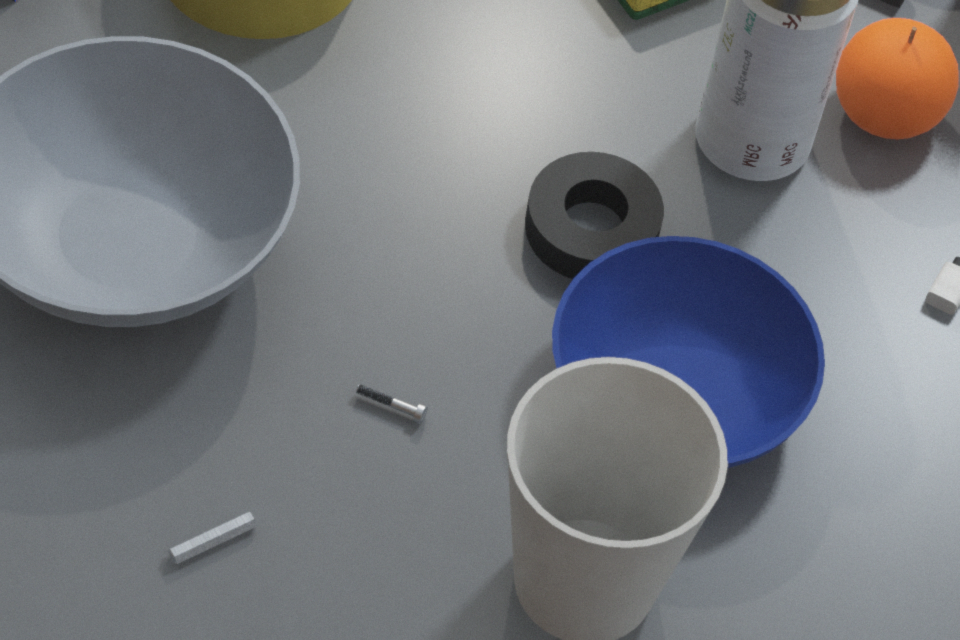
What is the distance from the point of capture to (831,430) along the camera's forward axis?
44.73 inches

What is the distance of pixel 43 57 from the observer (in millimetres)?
1156

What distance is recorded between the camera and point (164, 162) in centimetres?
118.6

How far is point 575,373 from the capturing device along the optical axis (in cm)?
100.9

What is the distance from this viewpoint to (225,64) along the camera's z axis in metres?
1.16

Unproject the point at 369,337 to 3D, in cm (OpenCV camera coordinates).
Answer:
(-5.3, 0.8, 114.4)

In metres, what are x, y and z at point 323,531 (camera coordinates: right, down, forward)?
(-0.071, 0.096, 1.082)

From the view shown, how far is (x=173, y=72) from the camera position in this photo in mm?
1176

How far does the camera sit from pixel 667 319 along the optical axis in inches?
45.60

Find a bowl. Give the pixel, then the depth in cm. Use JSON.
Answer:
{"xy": [702, 332], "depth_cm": 115.7}

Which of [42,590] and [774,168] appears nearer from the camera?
[42,590]

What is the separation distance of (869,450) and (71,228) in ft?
1.31

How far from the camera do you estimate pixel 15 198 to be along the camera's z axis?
1.16 metres

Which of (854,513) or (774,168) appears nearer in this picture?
(854,513)

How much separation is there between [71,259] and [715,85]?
1.073ft

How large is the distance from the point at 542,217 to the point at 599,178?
0.04 metres

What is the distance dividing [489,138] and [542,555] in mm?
294
